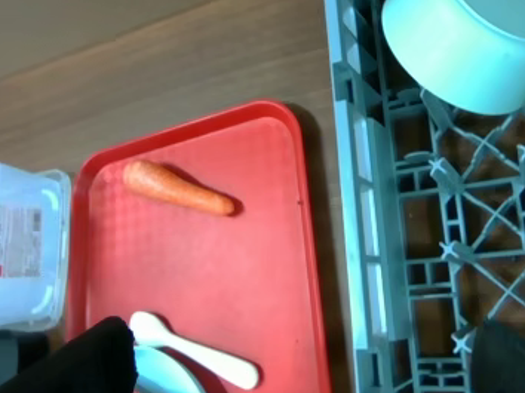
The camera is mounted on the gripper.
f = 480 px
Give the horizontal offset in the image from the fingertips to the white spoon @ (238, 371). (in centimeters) left 5.6 centimeters
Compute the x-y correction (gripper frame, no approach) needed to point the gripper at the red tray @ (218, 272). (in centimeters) left 8.0 centimeters, down 21.1 centimeters
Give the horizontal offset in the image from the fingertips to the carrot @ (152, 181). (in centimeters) left 15.0 centimeters
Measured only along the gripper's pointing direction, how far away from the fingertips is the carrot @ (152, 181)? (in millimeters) about 354 millimeters
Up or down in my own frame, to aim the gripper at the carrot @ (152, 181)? down
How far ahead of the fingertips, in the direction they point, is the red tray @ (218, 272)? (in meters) about 0.301 meters
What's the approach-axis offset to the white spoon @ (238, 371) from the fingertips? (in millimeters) about 233 millimeters
